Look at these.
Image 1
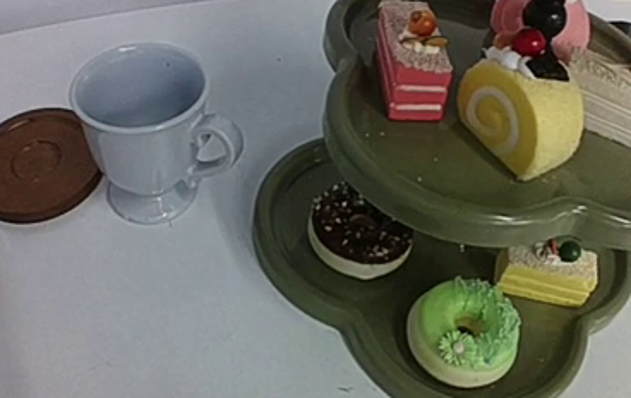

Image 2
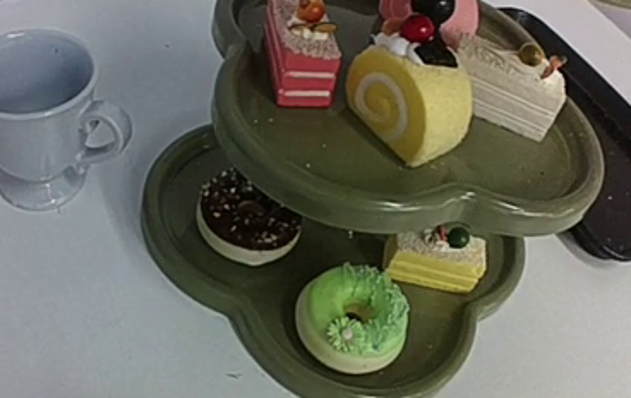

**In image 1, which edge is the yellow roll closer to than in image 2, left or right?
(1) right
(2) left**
1

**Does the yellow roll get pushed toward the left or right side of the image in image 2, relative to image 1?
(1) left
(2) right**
1

